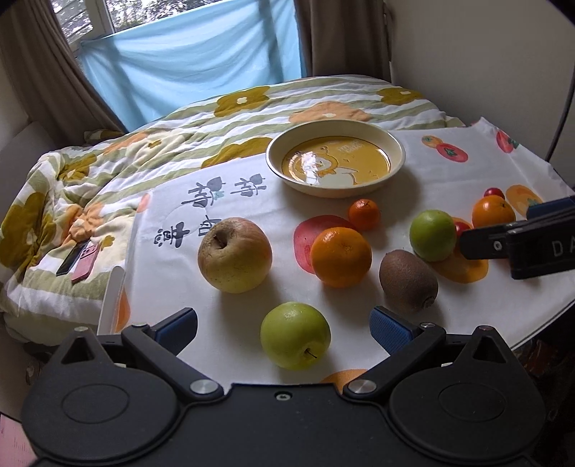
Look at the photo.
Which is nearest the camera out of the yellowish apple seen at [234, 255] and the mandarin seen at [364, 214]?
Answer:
the yellowish apple
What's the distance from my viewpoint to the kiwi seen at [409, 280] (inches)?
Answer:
about 8.5 inches
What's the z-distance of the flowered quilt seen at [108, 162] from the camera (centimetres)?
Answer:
about 94.1 centimetres
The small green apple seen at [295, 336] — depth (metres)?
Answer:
about 0.190 metres
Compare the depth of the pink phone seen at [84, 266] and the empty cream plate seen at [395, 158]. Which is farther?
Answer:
the pink phone
